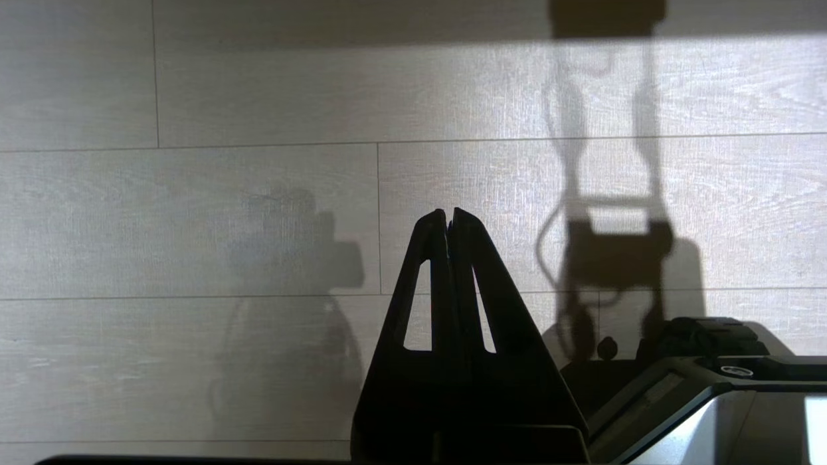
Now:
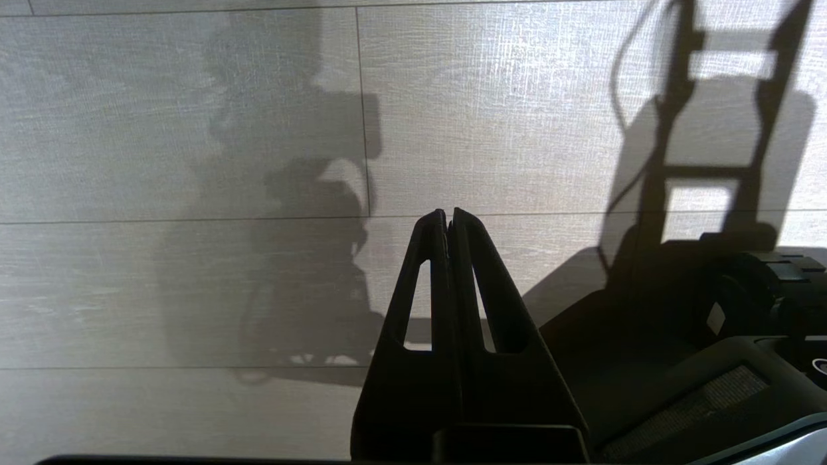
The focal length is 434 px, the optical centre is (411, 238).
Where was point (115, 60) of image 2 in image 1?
[205, 176]
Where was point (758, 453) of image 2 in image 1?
[681, 424]
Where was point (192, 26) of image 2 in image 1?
[264, 155]
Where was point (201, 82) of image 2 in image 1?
[263, 191]
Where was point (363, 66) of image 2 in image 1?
[380, 180]
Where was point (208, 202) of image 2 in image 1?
[253, 281]
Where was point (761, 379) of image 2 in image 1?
[681, 377]
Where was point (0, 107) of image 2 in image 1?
[114, 208]
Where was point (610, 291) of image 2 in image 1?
[583, 361]
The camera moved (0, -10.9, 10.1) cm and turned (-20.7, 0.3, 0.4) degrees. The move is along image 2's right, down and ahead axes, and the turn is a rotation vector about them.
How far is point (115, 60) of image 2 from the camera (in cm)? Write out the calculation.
Same point in image 1: (205, 176)
Lens distortion: small
With the camera's turn undone = (205, 176) rotated by (20.7, -0.3, -0.4) degrees = (174, 0)
Shift in y = 0 - 60 = -60 px
Pixels from centre = 0 - 238 = -238 px
Depth = (focal length · move down - pixels from centre · move ahead) / shift = (434 · (-10.9) - (-238) · 10.1) / (-60) = (-4730.6 - (-2403.8)) / (-60) = -2326.8 / (-60) = 38.8 cm
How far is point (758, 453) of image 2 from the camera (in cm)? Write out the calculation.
Same point in image 1: (681, 424)
Lens distortion: small
With the camera's turn undone = (681, 424) rotated by (20.7, -0.3, -0.4) degrees = (657, 255)
Shift in y = 255 - 453 = -198 px
Pixels from centre = 255 - 238 = 17 px
Depth = (focal length · move down - pixels from centre · move ahead) / shift = (434 · (-10.9) - 17 · 10.1) / (-198) = (-4730.6 - 171.7) / (-198) = -4902.3 / (-198) = 24.8 cm
